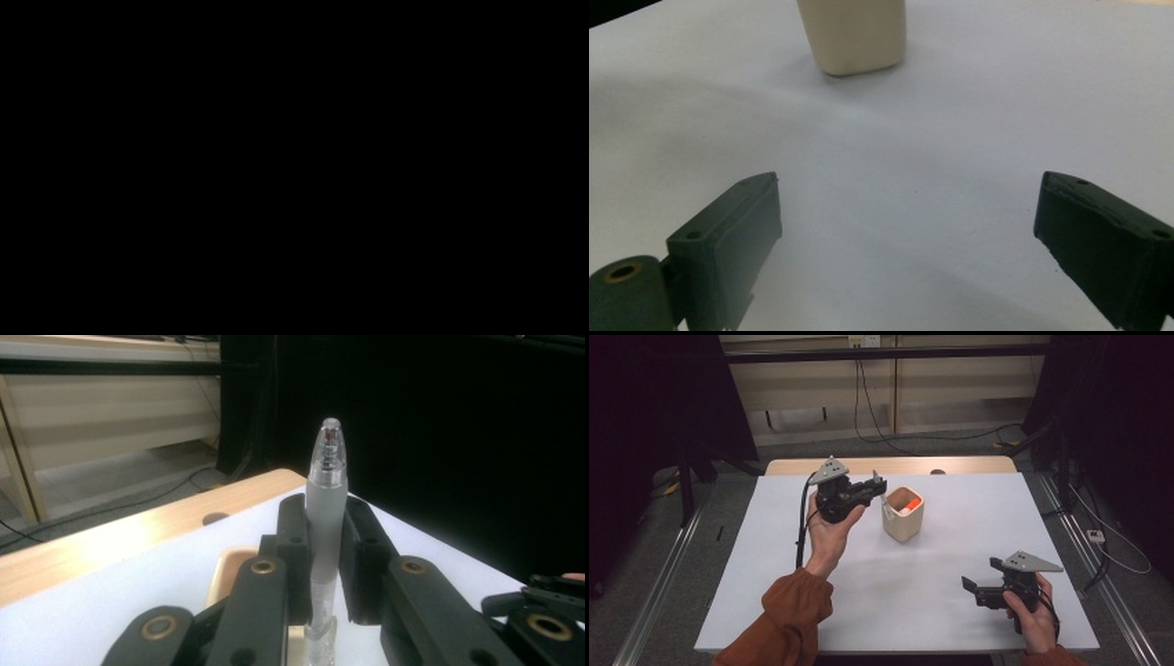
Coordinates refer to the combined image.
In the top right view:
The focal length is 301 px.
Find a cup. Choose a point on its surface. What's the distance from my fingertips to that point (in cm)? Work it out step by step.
Where the fingertips would meet: pixel (905, 183), depth ≈ 11.2 cm
Cup: pixel (855, 34), depth ≈ 23.1 cm
Ahead = object depth − fingertip depth = 23.1 − 11.2 = 11.9 cm
Right of the fingertips ≈ -2.9 cm
Down from the fingertips ≈ -10.7 cm
Distance = √(ahead² + right² + down²) = √(11.9² + (-2.9)² + (-10.7)²) = 16.3 cm
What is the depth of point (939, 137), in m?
0.203
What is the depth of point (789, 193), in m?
0.184
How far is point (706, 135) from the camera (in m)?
0.231
